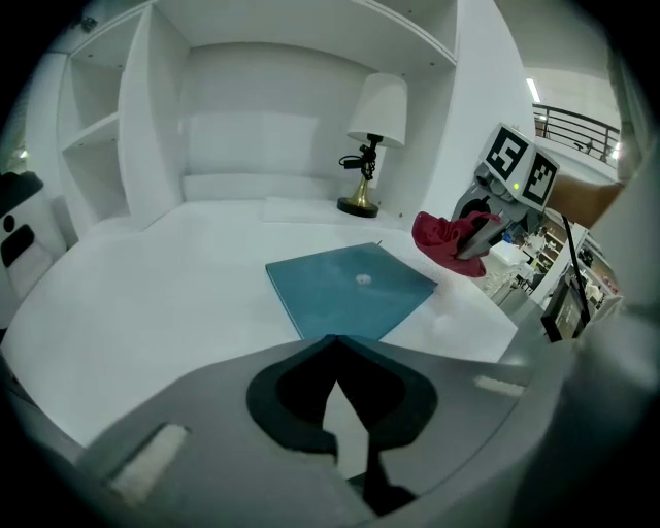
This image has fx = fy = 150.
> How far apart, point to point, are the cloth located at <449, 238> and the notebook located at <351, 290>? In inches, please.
They're about 6.2 inches apart.
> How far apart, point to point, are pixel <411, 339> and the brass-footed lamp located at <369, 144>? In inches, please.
They're about 19.1 inches apart.
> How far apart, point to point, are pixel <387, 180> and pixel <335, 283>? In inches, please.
They're about 19.0 inches apart.
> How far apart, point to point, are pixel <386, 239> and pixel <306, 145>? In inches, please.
They're about 15.3 inches apart.
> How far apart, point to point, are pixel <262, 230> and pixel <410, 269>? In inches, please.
They're about 11.1 inches apart.
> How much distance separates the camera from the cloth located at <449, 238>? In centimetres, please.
Depth: 18.8 centimetres.
